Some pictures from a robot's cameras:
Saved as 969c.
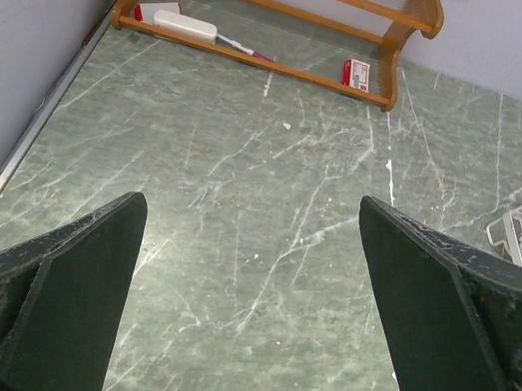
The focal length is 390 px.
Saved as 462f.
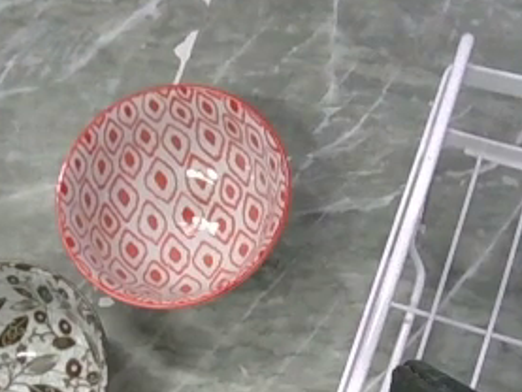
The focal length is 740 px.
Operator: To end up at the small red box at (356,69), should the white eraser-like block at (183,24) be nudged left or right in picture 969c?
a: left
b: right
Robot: b
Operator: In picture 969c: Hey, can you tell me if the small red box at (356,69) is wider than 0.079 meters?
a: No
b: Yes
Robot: a
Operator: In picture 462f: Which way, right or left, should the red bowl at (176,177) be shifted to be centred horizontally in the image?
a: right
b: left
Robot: a
